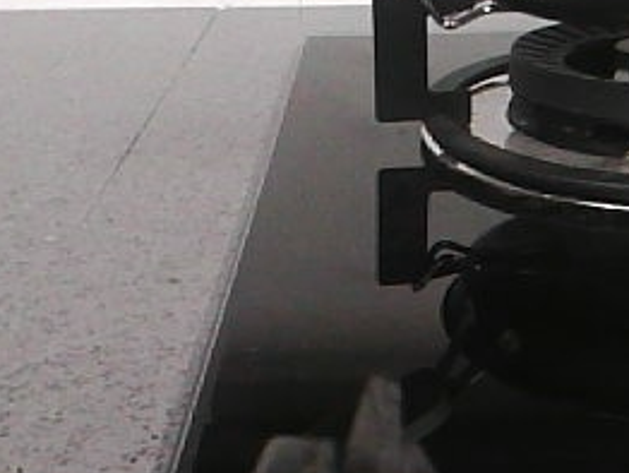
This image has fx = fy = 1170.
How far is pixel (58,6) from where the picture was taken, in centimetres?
roughly 72.7 cm
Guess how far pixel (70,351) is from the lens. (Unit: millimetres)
roughly 327 mm
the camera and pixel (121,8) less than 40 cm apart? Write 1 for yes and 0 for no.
0
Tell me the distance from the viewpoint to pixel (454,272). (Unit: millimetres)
roughly 355 mm
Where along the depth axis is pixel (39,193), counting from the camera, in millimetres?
roughly 443 mm
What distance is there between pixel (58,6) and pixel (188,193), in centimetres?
roughly 33.4 cm
